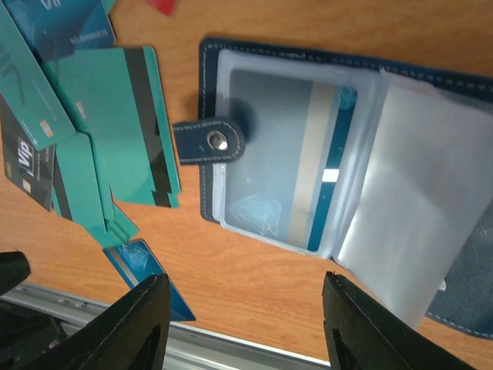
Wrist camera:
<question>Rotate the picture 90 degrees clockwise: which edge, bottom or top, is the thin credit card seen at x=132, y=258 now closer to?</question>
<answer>top</answer>
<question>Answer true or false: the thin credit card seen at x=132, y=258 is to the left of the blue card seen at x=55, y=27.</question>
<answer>false</answer>
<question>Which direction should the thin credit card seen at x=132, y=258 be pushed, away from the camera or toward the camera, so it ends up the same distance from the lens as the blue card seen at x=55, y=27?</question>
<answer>toward the camera</answer>
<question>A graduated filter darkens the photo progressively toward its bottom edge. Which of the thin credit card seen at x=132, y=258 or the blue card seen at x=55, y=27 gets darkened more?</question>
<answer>the thin credit card</answer>
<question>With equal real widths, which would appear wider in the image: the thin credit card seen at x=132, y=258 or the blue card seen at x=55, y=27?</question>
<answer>the blue card</answer>
